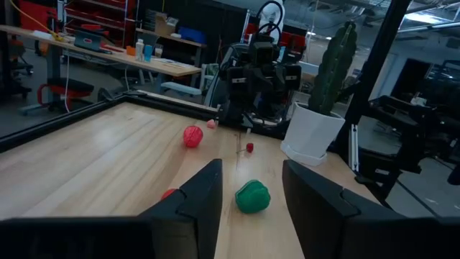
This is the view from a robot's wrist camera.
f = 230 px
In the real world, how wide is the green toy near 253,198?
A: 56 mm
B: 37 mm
A: 56 mm
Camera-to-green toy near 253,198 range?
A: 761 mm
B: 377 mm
B: 377 mm
